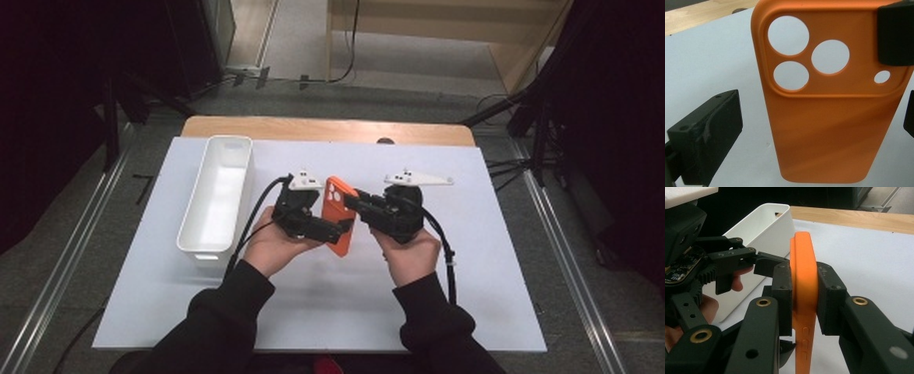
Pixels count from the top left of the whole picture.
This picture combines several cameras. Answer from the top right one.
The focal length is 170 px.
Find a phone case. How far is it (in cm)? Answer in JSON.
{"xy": [827, 129], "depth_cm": 8.8}
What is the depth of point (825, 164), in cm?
12.0
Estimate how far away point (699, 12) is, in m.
0.358
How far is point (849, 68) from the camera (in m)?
0.068
